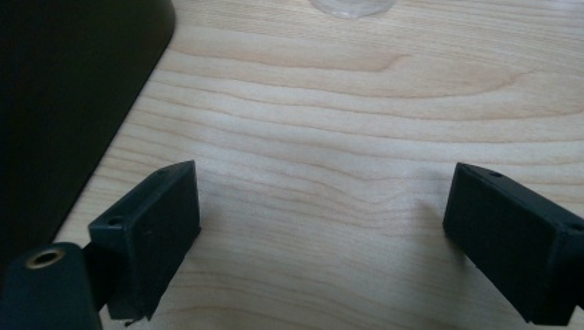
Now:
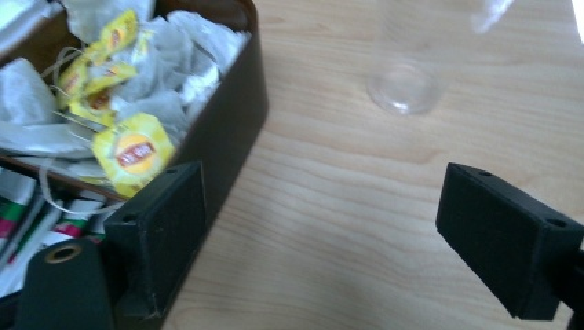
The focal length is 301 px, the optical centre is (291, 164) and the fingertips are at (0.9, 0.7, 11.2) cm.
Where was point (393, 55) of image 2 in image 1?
out of view
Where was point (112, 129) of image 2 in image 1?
out of view
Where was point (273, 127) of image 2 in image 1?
[182, 45]
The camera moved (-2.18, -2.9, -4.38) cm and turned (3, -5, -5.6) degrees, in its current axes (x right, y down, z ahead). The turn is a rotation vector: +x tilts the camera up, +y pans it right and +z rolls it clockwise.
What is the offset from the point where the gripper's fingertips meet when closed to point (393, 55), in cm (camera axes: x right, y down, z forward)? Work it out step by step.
Same point in image 1: out of view, so can't triangulate
Depth ≈ 16.7 cm
Right of the camera = (x - centre x) * depth / focal length = (393 - 291) * 16.7 / 301 = 5.7 cm
Down from the camera = (y - centre y) * depth / focal length = (55 - 164) * 16.7 / 301 = -6.0 cm
From the fingertips = (right, down, depth) - fingertips = (5.7, -6.0, 16.7) - (0.9, 0.7, 11.2) = (4.8, -6.7, 5.5) cm
Would closing now pinch that exact spot? no
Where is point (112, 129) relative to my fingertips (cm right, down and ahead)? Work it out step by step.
Same point in image 1: out of view, so can't triangulate
Depth ≈ 12.0 cm
Right of the camera = (x - centre x) * depth / focal length = (112 - 291) * 12.0 / 301 = -7.1 cm
Down from the camera = (y - centre y) * depth / focal length = (129 - 164) * 12.0 / 301 = -1.4 cm
From the fingertips = (right, down, depth) - fingertips = (-7.1, -1.4, 12.0) - (0.9, 0.7, 11.2) = (-8.0, -2.1, 0.8) cm
Would closing now pinch that exact spot? no
